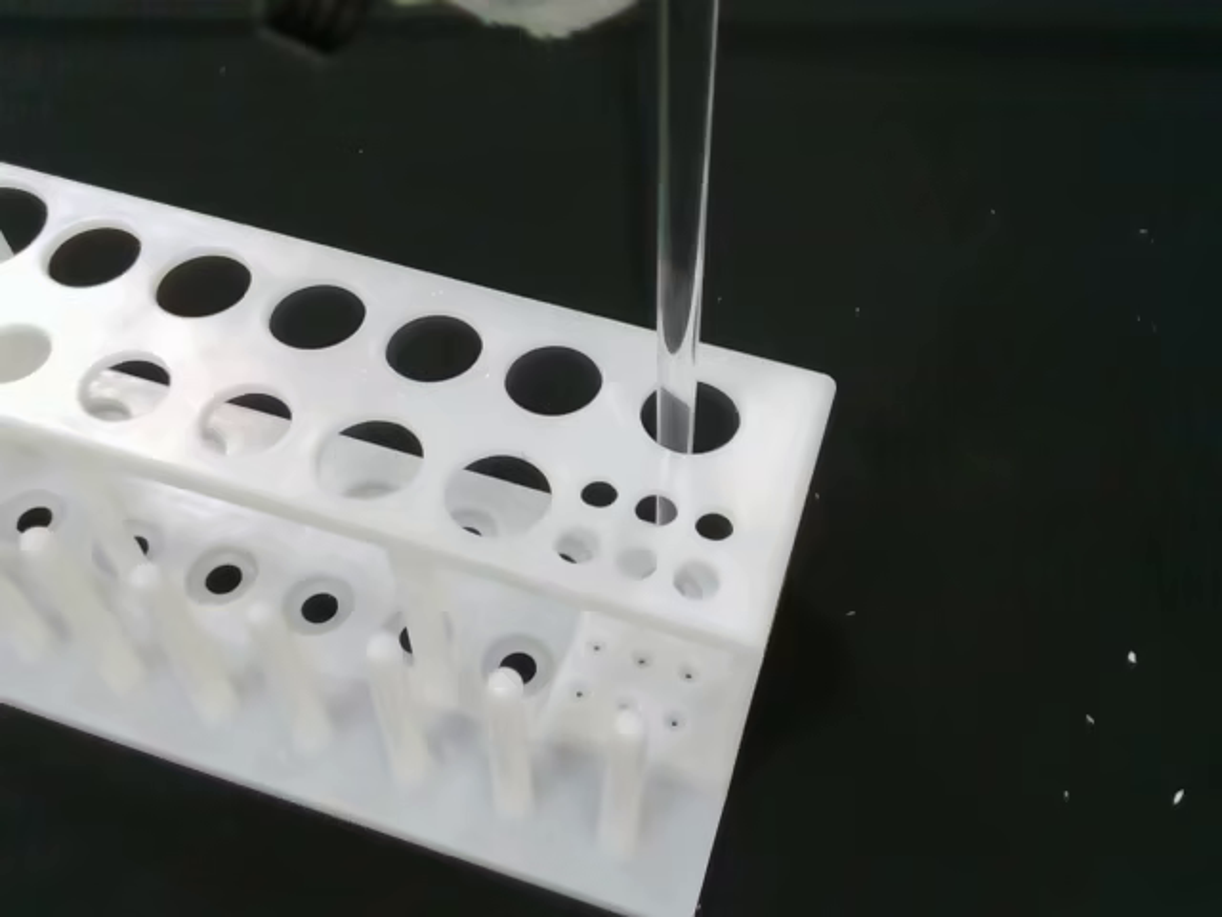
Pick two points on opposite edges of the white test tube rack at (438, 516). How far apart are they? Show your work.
True size ~ 13.2 cm
Edge pixels: (284, 795), (419, 272)
Apparent size = sqrt((419 - 284)**2 + (795 - 272)**2) = 540 px
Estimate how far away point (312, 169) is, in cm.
42.3
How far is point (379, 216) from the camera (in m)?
0.410
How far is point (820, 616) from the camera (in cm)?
32.4
